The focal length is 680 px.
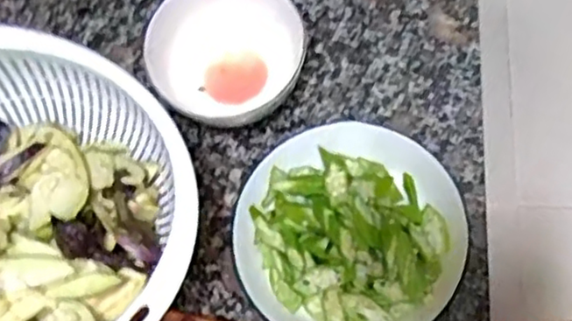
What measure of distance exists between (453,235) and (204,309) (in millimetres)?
200

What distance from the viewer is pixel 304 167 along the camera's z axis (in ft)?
1.747

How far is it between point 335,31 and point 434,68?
0.092 meters

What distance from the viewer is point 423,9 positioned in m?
0.595

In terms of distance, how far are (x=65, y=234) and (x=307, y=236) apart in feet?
0.554

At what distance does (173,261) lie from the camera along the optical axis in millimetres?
435

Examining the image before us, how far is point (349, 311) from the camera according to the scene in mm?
480

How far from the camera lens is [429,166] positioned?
1.708 feet

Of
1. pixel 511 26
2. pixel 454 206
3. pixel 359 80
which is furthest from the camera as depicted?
pixel 511 26

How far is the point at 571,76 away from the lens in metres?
1.534

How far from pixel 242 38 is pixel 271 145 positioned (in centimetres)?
9.2

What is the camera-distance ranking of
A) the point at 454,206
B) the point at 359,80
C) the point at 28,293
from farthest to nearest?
1. the point at 359,80
2. the point at 454,206
3. the point at 28,293

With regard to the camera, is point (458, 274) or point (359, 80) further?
point (359, 80)

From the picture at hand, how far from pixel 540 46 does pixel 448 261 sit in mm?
1170

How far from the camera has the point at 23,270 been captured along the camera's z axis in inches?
18.36

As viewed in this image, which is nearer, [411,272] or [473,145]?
[411,272]

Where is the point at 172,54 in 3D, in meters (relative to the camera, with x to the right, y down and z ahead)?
(-0.096, -0.090, 0.581)

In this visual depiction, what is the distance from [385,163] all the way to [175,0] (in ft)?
0.724

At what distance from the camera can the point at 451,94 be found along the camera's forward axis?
0.566 meters

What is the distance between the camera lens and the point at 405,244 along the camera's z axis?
19.25 inches

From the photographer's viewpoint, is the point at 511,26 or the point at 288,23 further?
the point at 511,26

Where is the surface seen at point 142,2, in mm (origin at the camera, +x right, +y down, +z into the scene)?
(-129, -142, 619)

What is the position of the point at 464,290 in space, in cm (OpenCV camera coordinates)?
(13.7, 10.0, 51.1)
